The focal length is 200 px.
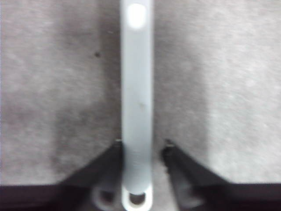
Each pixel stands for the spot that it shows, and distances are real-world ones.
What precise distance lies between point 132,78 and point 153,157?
5.7cm

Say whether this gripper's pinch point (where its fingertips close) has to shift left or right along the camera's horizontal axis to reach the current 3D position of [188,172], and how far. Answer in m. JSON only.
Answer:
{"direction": "right", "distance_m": 0.020}

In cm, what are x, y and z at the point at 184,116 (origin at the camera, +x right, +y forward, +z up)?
(2.9, 14.4, -0.8)

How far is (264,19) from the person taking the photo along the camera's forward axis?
162 mm

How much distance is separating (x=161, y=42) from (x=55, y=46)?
0.241ft

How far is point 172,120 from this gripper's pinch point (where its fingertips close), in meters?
0.028

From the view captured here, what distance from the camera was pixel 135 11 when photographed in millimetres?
122

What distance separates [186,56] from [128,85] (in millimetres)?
55

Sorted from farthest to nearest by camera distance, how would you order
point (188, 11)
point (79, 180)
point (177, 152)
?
point (188, 11)
point (177, 152)
point (79, 180)

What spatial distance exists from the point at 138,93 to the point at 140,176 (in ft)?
0.167

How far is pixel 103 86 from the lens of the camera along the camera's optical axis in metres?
0.137

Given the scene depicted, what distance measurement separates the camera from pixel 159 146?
0.139 meters

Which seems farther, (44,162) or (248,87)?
(248,87)

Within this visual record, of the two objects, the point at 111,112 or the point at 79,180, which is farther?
the point at 111,112

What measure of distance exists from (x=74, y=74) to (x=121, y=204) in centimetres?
9.2

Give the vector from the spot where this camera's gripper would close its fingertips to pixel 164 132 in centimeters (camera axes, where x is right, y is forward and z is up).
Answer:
(1.5, 0.8, 0.8)

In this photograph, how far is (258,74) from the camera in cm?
15.7

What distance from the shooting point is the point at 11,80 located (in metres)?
0.128

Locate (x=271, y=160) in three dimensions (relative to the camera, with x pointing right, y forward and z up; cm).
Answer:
(9.7, 15.1, -4.2)

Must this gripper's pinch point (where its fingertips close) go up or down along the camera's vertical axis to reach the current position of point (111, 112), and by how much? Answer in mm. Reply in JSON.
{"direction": "up", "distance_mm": 22}

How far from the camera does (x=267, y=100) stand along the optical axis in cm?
15.6

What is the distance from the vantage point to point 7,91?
12.7 cm

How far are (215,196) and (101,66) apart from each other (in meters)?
0.107

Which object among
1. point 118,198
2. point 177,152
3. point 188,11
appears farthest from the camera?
point 188,11

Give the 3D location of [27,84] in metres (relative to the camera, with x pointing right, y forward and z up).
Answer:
(-0.075, 0.130, 0.013)

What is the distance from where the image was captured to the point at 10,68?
129 millimetres

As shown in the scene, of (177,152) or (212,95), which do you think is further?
(212,95)
